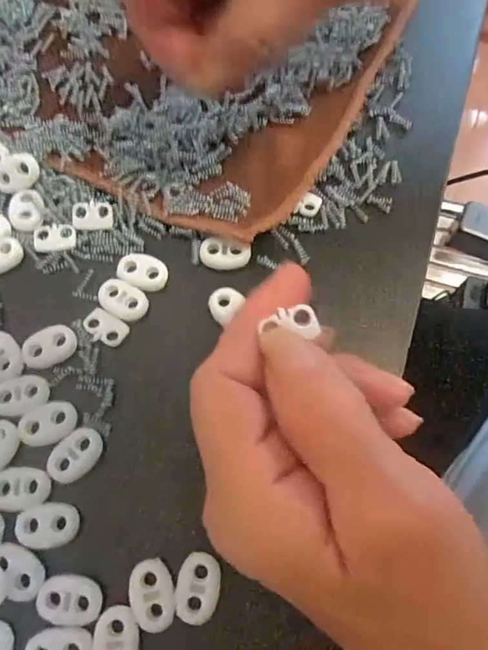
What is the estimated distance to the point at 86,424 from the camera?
0.641 feet

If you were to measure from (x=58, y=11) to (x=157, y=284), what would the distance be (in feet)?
0.574

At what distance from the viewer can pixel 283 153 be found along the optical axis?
0.776ft

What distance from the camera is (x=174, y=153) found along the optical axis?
232 mm

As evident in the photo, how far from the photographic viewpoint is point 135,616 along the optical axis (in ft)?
0.562

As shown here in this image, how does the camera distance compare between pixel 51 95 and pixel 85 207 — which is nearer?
pixel 85 207

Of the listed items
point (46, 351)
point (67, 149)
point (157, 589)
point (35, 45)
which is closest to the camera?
point (157, 589)

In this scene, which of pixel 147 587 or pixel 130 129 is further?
pixel 130 129

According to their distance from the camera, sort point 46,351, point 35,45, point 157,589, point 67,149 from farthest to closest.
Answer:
point 35,45
point 67,149
point 46,351
point 157,589

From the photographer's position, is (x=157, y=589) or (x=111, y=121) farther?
(x=111, y=121)

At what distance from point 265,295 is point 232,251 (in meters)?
0.049

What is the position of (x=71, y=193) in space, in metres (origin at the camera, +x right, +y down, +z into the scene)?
(-0.080, -0.061, 0.228)

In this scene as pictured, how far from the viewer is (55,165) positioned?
0.231 metres

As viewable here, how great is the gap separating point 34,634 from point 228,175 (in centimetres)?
19.9

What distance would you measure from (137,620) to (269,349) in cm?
10.9

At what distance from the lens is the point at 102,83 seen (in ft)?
0.829

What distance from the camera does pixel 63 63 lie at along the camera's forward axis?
25.8 centimetres

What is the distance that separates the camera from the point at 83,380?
0.203 metres

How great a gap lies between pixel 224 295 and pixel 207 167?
0.066 meters

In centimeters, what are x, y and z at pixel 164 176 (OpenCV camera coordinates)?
(-3.7, -7.0, 23.0)

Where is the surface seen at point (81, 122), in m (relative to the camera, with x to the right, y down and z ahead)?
(-0.081, -0.101, 0.244)

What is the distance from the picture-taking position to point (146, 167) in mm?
230
